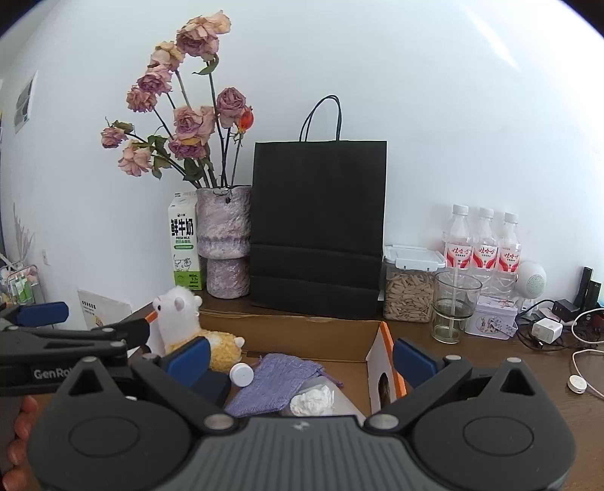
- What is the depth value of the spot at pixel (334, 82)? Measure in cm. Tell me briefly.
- Looks like 49.7 centimetres.
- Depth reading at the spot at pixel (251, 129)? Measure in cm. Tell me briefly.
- Roughly 57.6 centimetres.
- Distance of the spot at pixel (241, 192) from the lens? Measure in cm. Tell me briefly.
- Close to 53.8 centimetres.
